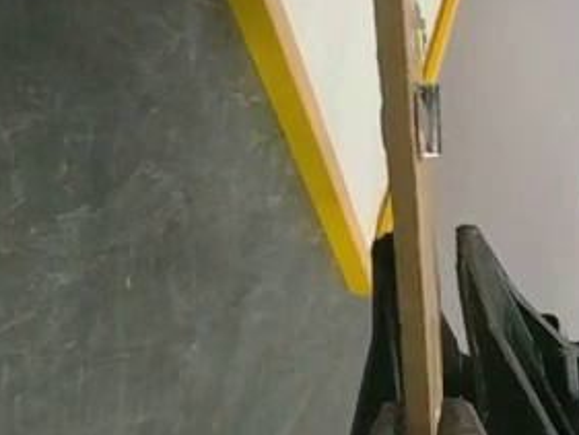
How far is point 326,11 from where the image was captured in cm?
57.5

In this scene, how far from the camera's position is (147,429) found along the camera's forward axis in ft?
1.412

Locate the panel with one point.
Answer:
[388,60]

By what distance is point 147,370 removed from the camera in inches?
16.68

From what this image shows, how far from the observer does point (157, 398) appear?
0.439 metres

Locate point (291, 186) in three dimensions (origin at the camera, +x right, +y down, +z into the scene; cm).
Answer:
(0.4, -1.8, 56.8)

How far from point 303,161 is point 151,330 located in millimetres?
181

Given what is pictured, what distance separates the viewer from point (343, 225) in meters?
0.630

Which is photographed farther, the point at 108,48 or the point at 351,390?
the point at 351,390

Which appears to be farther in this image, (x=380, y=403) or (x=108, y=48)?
(x=108, y=48)

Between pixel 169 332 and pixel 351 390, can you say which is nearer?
pixel 169 332

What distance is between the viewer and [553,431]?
252mm

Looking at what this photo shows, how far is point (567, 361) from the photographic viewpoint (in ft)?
0.979

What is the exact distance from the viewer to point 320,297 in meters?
0.650

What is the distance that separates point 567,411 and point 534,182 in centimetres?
57.7

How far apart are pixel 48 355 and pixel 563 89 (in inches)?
24.68

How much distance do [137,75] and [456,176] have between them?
1.725ft

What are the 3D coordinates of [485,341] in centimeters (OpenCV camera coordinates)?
(5.7, 3.6, 25.3)
